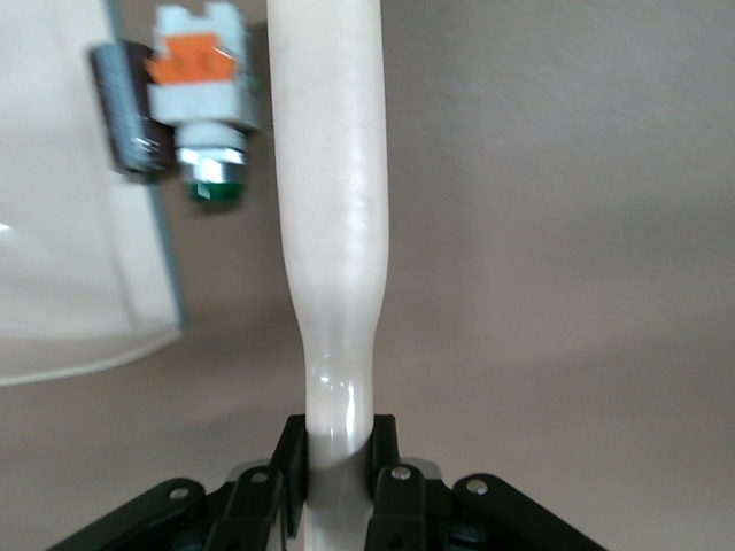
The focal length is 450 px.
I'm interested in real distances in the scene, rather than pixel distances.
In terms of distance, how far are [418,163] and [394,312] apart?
7.2 cm

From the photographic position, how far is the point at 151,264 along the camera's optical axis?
0.725 feet

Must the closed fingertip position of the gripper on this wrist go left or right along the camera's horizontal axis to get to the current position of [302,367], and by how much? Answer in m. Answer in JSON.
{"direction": "left", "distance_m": 0.023}

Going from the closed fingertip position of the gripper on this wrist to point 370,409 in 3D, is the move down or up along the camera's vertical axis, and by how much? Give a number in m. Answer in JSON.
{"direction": "up", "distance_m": 0.018}

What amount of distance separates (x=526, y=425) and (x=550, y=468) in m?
0.026

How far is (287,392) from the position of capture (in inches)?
8.92

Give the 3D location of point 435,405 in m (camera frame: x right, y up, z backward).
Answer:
(0.033, -0.064, -0.222)

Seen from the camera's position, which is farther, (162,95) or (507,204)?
(507,204)

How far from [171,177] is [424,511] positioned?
0.189 m

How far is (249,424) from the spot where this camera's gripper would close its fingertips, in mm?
86

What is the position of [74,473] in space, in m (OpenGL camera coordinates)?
(-0.163, -0.108, -0.242)

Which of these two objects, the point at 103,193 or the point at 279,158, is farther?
the point at 103,193

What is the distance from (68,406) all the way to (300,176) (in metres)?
0.203

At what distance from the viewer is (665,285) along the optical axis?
0.205 metres

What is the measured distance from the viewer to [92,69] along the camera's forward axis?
191mm

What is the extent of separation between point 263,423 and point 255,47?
0.602ft

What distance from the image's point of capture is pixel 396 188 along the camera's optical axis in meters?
0.208

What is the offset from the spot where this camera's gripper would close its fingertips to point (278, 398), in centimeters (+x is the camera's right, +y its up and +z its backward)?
(-3.6, -0.3, -6.4)

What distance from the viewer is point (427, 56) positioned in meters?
0.199

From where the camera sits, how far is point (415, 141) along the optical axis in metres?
0.205

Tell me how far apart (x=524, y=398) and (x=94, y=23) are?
270 mm

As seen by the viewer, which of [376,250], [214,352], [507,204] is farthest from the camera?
[214,352]

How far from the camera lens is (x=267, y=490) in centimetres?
11.0

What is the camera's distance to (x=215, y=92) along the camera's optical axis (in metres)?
0.179

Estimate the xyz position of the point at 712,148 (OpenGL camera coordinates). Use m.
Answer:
(0.152, 0.057, -0.195)

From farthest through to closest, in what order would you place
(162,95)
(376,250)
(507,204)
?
(507,204)
(162,95)
(376,250)

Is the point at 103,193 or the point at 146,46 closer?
the point at 146,46
